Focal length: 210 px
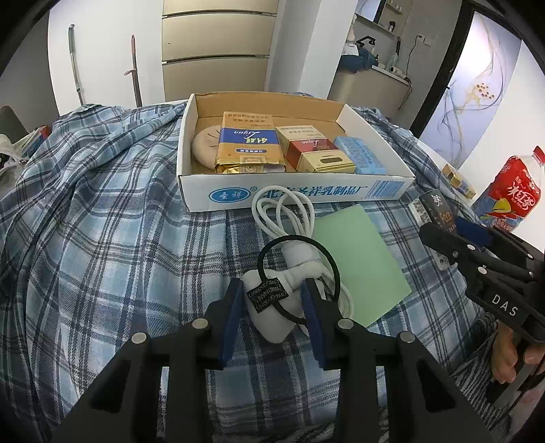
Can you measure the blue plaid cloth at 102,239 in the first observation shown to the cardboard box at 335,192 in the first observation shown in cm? 21
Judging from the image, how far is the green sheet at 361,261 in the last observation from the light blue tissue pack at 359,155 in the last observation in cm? 13
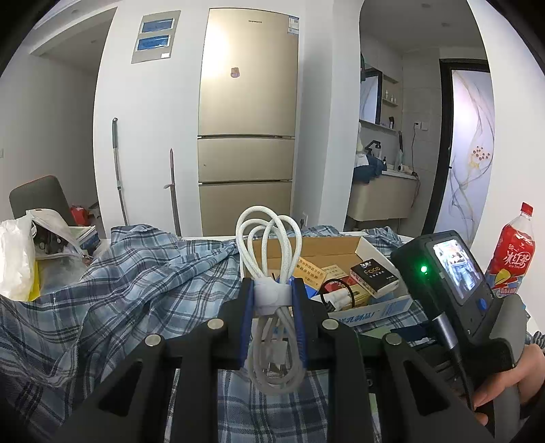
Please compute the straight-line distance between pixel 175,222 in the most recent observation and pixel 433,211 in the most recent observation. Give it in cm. 221
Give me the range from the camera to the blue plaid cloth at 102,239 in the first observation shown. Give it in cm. 13
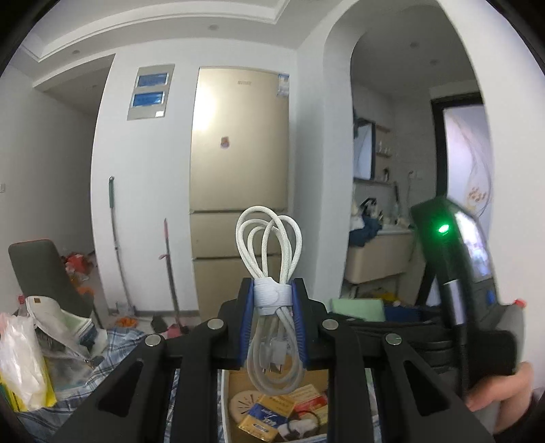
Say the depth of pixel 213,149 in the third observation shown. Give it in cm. 97
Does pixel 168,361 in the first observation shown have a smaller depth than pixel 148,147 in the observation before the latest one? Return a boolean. true
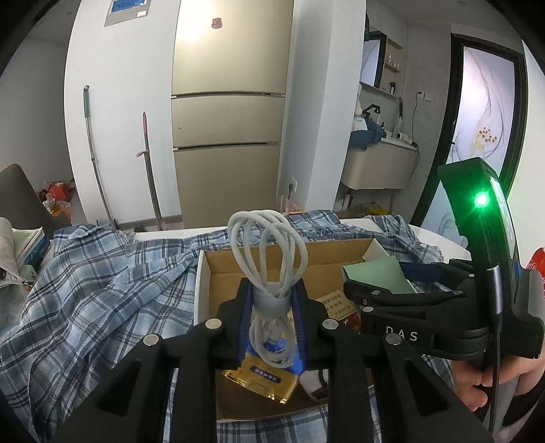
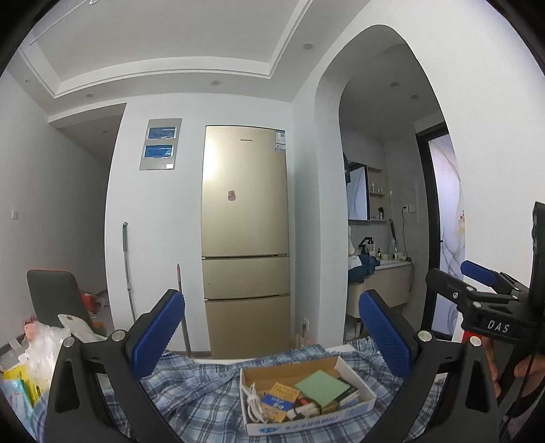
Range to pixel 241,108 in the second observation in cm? 93
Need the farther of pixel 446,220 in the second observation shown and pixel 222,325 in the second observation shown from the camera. pixel 446,220 in the second observation shown
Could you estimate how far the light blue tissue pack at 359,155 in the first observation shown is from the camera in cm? 22
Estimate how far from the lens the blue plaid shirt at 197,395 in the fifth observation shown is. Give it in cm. 31
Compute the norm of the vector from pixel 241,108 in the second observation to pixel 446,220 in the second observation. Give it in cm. 194
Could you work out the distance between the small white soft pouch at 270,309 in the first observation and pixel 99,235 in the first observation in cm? 15
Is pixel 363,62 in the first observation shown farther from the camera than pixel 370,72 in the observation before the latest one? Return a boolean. false
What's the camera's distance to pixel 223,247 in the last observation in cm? 116
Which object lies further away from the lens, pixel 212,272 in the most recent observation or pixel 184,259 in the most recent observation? pixel 184,259 in the most recent observation
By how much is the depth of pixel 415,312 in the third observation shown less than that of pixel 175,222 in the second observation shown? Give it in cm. 108
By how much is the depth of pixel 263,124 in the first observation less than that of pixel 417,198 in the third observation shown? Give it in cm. 154
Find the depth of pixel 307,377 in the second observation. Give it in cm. 17
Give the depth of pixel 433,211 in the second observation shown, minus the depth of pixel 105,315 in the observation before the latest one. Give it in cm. 143
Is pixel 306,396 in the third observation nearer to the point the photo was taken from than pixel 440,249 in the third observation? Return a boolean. false
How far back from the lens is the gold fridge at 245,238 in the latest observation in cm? 120
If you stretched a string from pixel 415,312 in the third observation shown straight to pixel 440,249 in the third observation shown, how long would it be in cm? 11
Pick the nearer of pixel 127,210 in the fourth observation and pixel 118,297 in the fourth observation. pixel 118,297 in the fourth observation
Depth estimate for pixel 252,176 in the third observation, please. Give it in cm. 105
